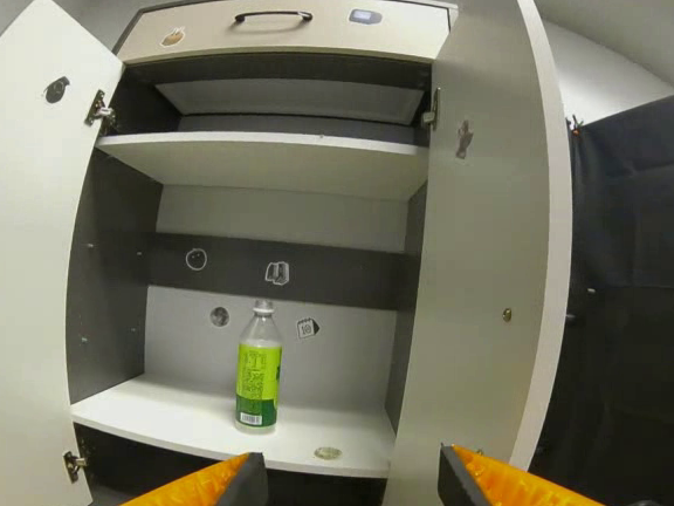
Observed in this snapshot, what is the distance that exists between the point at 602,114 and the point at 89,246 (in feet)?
5.929

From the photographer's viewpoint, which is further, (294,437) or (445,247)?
(294,437)

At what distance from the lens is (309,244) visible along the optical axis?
2.323 feet

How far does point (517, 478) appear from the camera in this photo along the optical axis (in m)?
0.093

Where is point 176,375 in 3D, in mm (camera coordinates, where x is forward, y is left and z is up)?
(689, 337, -280)

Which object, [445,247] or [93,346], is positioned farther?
[93,346]

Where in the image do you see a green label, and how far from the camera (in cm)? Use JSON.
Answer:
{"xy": [258, 374], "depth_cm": 47.6}

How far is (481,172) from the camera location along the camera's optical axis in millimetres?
268

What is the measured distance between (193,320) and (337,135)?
0.510 m

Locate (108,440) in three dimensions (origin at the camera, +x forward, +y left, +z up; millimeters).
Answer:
(492, 410, -362)

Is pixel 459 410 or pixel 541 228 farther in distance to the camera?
pixel 459 410

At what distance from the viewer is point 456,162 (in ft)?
1.086

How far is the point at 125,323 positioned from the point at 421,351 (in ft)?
1.797

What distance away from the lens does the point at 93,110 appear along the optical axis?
41.4 cm

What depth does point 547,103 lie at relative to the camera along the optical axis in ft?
0.573

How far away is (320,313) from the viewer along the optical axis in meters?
0.694

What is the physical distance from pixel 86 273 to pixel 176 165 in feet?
0.814

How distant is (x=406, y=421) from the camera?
1.211 ft
